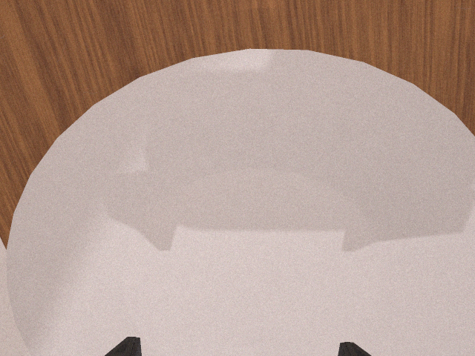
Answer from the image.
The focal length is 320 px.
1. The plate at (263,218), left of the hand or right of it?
right
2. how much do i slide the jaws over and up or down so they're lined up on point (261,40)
8 millimeters right and 120 millimeters up
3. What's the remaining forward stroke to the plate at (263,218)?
42 millimeters
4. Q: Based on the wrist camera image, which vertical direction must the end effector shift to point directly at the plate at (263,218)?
up
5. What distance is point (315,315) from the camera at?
180 millimeters
